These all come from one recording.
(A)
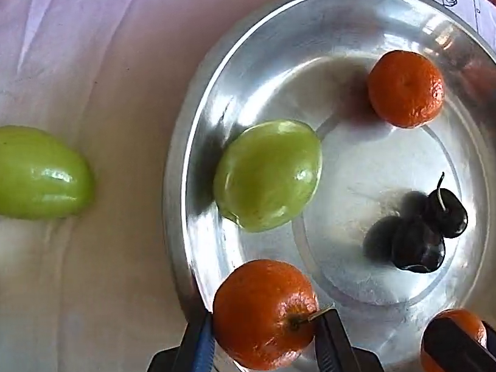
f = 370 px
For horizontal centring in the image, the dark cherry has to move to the left.
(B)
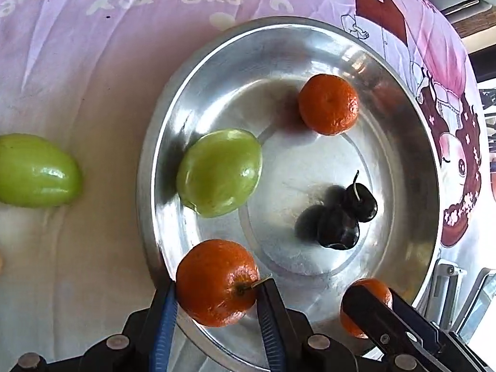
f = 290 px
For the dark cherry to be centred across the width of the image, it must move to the left.
